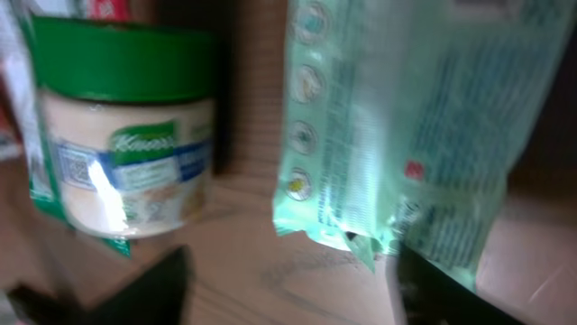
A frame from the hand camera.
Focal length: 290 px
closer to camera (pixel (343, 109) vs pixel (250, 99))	pixel (343, 109)
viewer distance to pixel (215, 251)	19.1 cm
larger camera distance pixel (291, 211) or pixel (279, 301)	pixel (279, 301)
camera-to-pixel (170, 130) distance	11.0 cm
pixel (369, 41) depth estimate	8.3 cm
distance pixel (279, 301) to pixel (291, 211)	8.6 cm
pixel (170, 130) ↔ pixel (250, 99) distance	4.3 cm
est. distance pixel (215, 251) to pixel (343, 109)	13.9 cm
